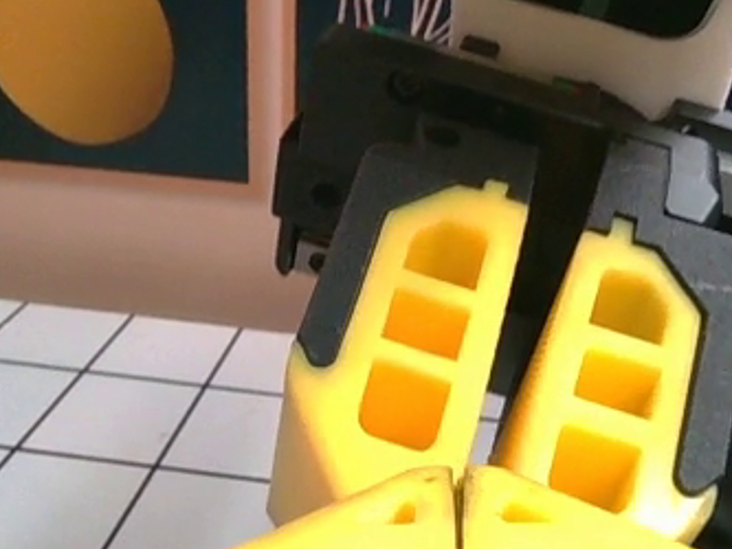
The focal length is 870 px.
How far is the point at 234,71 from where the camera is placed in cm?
76.4

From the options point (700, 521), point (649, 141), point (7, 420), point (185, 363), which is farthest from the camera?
point (185, 363)

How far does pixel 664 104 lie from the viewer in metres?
0.155

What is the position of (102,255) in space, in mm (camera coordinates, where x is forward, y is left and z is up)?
(856, 251, 20)

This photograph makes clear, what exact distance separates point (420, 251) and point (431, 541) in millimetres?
57

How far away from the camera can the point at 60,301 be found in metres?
0.881

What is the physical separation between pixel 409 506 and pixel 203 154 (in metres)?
0.744

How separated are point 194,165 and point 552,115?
27.47 inches

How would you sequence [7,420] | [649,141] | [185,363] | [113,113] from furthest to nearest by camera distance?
[113,113], [185,363], [7,420], [649,141]

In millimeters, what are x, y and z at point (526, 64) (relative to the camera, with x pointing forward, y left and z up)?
(157, -30, 39)

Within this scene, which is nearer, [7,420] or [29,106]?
[7,420]

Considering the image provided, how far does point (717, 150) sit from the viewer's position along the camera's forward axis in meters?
0.151

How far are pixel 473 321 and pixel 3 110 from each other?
79.9 cm

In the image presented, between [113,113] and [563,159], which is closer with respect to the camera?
[563,159]

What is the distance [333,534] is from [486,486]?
1.7 cm

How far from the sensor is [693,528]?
10.9 cm

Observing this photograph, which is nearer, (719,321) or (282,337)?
(719,321)

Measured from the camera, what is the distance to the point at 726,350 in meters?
0.118

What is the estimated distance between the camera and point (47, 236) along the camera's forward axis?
86.0cm

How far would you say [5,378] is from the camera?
706 mm

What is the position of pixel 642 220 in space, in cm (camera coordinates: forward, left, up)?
(12.8, -4.2, 0.8)

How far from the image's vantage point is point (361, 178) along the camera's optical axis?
129mm
